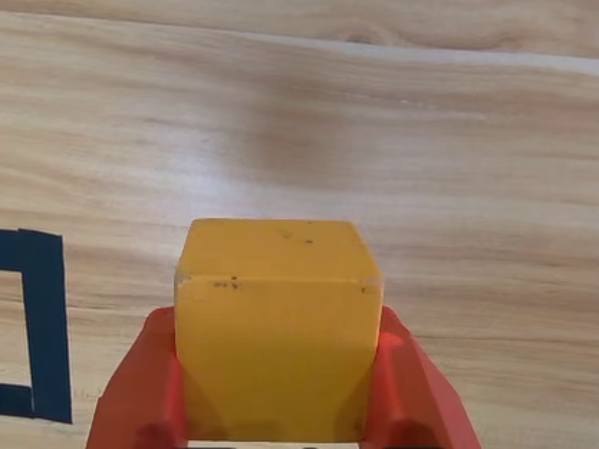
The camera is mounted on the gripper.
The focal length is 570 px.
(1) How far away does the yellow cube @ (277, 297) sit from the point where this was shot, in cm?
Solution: 11.1 centimetres
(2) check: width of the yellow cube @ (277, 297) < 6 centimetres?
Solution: yes
